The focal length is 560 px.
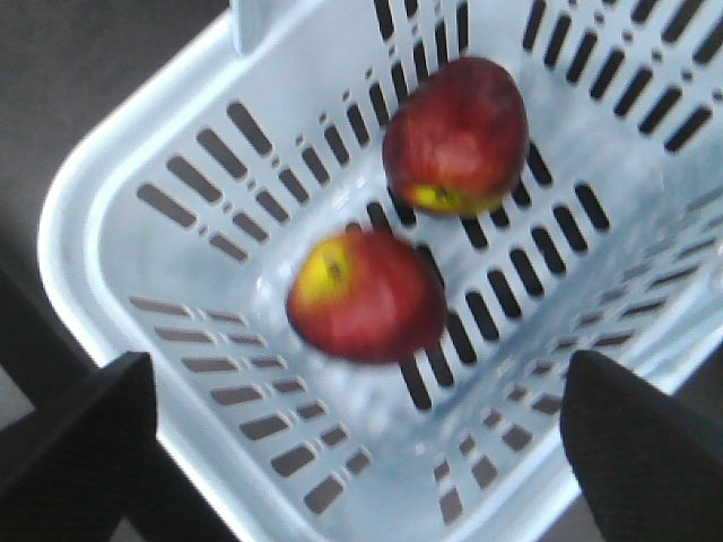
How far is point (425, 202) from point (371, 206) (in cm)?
5.9

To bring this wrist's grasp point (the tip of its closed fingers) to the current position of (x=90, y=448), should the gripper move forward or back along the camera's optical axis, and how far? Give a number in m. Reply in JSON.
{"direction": "back", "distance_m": 0.028}

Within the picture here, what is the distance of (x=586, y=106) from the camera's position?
0.324 metres

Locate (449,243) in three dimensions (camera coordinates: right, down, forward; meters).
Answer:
(0.052, -0.005, 0.337)

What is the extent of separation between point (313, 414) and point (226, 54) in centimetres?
17.0

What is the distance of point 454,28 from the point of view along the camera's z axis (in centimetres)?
28.6

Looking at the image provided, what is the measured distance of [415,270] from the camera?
0.283 metres

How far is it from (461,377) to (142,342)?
178mm

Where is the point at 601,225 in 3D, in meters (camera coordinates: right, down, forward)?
(0.141, -0.016, 0.332)

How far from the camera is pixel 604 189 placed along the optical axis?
333 millimetres

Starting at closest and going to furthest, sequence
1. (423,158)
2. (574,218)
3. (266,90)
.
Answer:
(266,90), (423,158), (574,218)

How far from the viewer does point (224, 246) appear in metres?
0.308

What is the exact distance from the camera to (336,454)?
0.258 meters

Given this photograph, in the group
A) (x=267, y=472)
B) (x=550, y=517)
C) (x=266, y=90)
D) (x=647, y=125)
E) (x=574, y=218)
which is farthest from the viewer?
(x=574, y=218)

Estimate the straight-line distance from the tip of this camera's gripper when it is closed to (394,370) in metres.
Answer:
0.205

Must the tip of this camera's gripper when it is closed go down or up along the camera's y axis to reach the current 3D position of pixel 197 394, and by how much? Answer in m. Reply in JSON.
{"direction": "down", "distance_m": 0.022}

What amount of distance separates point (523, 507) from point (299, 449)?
0.355 feet

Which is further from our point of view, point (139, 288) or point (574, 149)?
point (574, 149)

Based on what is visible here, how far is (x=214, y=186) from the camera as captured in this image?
0.858 feet

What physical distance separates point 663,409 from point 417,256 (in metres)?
0.203

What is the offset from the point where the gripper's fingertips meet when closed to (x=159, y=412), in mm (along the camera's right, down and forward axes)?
(-69, 25, 72)

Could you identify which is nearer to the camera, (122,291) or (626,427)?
(626,427)

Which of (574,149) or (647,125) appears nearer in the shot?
(647,125)

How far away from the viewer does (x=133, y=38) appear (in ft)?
1.370

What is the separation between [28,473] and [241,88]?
0.169 meters

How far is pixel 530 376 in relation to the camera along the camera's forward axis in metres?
0.292

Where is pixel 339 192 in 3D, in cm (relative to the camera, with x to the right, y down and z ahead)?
(-1.3, -3.5, 33.4)
